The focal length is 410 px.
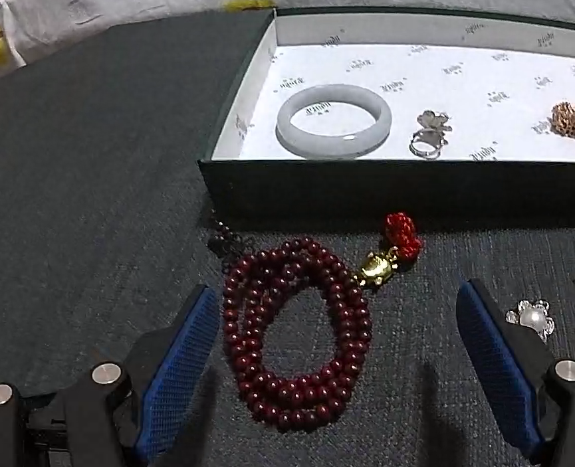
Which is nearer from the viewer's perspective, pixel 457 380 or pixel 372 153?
pixel 457 380

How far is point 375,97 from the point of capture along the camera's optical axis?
0.240 metres

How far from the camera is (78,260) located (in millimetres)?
191

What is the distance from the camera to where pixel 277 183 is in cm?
17.5

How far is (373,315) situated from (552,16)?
52.1cm

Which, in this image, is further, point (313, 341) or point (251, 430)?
point (313, 341)

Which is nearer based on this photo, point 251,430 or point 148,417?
point 148,417

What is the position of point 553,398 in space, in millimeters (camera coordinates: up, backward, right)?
(-35, -64, 52)

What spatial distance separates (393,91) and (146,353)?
0.236 meters

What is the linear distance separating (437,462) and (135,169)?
220 mm

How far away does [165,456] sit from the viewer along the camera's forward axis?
0.126 metres

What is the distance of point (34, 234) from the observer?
0.682 ft

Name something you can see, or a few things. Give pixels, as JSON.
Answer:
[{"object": "silver ring", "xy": [428, 135]}, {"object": "pale jade bangle", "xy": [334, 129]}, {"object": "dark red bead strand", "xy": [297, 333]}]

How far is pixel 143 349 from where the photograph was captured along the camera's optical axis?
90mm

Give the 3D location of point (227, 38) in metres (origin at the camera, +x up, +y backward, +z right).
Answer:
(0.199, -0.386, -0.067)

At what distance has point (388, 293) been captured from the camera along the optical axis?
0.530 feet

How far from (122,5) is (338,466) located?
0.648 metres

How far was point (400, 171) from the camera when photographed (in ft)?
0.529
